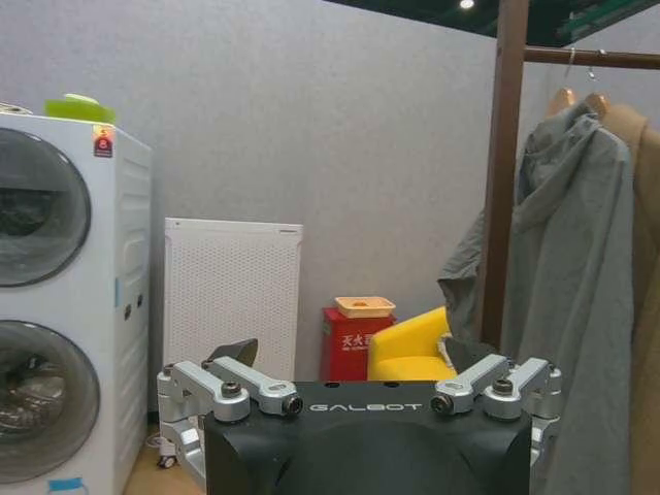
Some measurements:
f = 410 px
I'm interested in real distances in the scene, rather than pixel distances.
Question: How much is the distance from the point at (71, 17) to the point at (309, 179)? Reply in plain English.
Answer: Straight-line distance, the point at (71, 17) to the point at (309, 179): 125 cm.

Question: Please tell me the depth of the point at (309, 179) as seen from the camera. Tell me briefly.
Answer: The scene depth at the point at (309, 179) is 212 cm.

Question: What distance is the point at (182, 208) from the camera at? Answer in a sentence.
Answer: From where the picture was taken, the point at (182, 208) is about 196 cm away.

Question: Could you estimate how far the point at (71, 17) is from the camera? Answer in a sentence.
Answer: From where the picture was taken, the point at (71, 17) is about 174 cm away.

